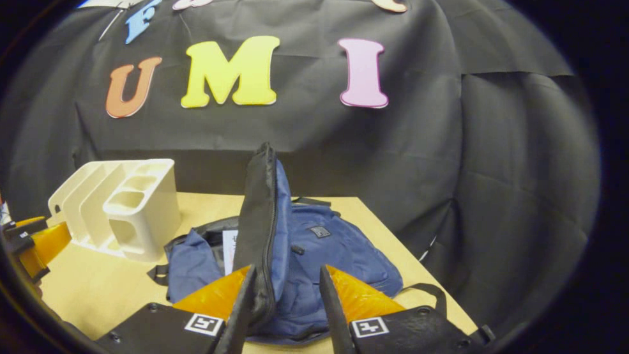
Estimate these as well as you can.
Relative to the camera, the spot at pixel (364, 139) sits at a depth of 69.7cm.
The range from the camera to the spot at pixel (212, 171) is 68.4cm.
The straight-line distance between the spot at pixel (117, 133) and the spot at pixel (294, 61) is 80.0cm.
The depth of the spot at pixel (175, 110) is 62.1cm.
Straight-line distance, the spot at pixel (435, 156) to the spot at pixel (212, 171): 82.0cm.
